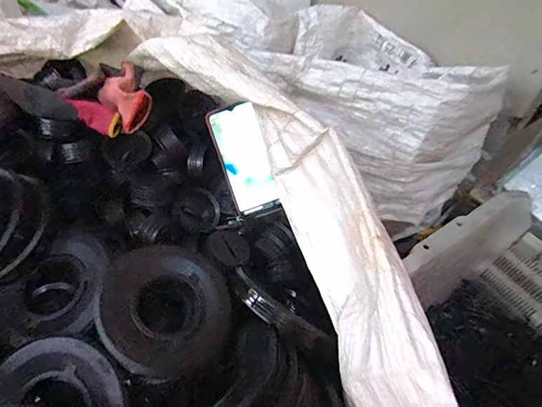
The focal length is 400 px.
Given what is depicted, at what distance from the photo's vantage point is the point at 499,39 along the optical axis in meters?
1.018

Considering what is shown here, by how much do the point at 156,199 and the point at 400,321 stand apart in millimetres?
334

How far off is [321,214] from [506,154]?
0.759 metres

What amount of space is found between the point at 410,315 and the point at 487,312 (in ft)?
2.261

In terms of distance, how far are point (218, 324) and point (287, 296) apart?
0.456 ft

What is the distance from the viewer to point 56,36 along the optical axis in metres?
0.525

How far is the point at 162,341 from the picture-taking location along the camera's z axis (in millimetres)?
365

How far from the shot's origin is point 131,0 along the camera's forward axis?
943mm

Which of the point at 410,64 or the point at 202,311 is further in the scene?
the point at 410,64

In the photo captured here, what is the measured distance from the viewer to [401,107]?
631 millimetres

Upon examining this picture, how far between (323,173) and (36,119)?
1.247ft

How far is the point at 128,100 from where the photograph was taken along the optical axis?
1.671ft

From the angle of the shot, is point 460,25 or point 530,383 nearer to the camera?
point 530,383

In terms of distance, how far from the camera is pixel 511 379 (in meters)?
0.857

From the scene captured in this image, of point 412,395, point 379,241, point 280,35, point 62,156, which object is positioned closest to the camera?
point 412,395

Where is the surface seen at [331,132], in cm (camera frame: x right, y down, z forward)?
(6.0, -7.3, 41.9)

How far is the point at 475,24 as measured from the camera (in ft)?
3.379

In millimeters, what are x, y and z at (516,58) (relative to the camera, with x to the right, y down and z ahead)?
(582, -348, 1023)

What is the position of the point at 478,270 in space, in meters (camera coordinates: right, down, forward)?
(0.444, 0.146, 0.919)

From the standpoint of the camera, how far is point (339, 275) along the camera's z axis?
16.65 inches

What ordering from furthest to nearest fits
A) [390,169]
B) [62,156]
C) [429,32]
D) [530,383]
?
1. [429,32]
2. [530,383]
3. [390,169]
4. [62,156]

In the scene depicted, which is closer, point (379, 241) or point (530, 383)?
point (379, 241)

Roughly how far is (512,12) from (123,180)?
0.933 meters
